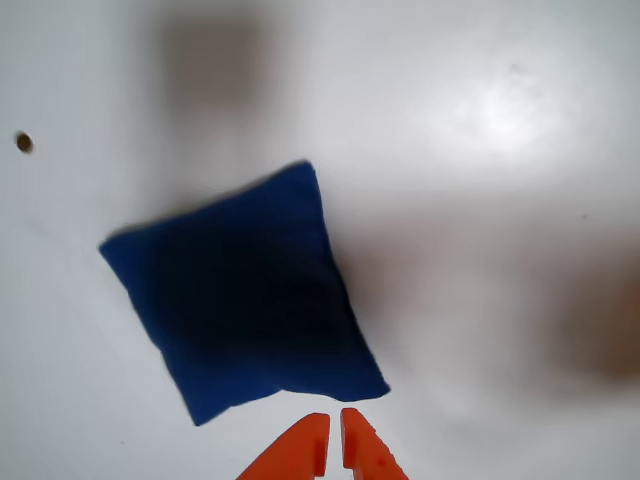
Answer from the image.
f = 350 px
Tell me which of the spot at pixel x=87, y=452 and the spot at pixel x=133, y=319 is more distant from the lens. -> spot at pixel x=87, y=452
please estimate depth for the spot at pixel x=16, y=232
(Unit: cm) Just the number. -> 17.2
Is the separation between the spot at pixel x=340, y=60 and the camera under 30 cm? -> yep
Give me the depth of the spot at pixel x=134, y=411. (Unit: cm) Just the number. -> 20.3
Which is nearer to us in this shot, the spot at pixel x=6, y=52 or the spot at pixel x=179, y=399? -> spot at pixel x=6, y=52
